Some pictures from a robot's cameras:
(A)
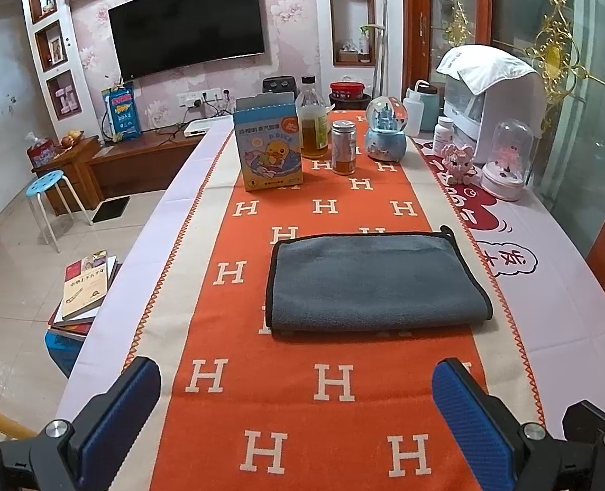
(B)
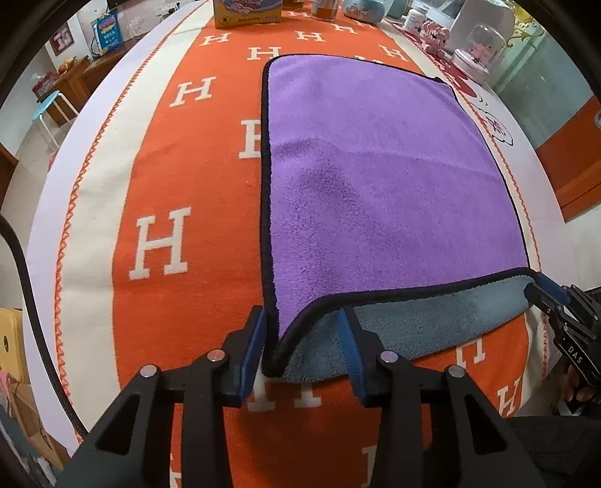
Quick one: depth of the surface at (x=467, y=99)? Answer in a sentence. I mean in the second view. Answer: That's 25.6 centimeters.
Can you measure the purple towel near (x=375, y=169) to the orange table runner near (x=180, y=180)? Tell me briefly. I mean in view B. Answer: Roughly 15.0 centimeters in a straight line.
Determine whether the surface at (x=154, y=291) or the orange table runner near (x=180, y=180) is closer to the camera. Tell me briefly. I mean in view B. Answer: Closer: the surface at (x=154, y=291)
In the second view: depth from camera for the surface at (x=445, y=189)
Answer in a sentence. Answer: That's 17.1 centimeters.
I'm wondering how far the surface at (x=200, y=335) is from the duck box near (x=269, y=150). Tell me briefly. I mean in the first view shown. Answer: Roughly 38.0 centimeters in a straight line.
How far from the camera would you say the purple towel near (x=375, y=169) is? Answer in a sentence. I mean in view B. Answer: I'd estimate 16.5 centimeters.
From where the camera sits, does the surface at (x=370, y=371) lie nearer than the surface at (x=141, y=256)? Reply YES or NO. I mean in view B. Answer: YES.
